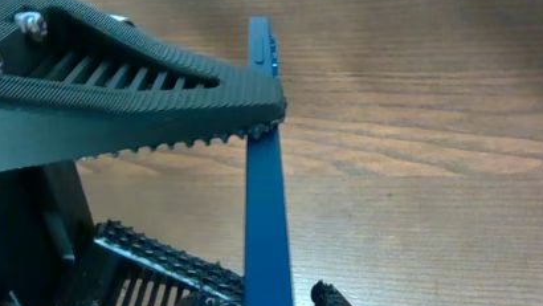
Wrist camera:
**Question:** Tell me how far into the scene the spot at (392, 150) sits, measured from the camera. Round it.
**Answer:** around 15 inches

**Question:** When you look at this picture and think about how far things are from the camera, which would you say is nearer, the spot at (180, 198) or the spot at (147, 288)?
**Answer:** the spot at (147, 288)

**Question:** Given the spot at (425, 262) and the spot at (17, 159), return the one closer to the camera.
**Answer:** the spot at (17, 159)

